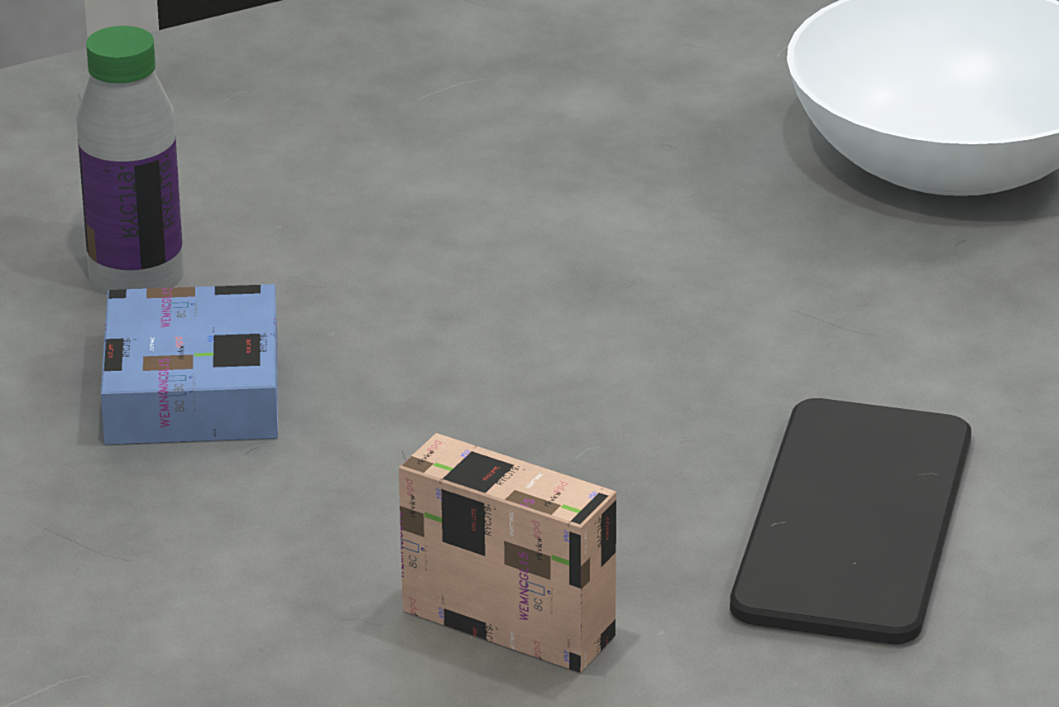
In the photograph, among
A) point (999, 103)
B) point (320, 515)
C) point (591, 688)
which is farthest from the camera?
point (999, 103)

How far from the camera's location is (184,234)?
1.79m

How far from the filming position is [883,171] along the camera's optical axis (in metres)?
1.79

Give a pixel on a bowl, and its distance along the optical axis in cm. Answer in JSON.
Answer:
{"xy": [935, 89], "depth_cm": 188.9}

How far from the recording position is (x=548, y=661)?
151.4cm

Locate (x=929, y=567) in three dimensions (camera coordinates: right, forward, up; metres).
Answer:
(0.162, 1.553, -0.087)

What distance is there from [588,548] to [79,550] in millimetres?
230

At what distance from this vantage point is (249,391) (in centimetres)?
163.4

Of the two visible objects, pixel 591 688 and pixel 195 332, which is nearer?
pixel 591 688

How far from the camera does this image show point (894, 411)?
164.9 cm

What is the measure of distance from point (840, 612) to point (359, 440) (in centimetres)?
24.0

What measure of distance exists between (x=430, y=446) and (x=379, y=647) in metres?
0.08

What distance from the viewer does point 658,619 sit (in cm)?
153.8

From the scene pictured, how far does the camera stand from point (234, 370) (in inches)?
64.75

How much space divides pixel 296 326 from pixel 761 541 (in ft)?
0.88

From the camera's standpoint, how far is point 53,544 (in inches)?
62.36

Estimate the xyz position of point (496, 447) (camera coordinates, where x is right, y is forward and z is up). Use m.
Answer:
(-0.014, 1.643, -0.040)

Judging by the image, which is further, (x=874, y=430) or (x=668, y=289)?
(x=668, y=289)

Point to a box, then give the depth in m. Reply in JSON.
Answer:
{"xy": [508, 551], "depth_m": 1.496}
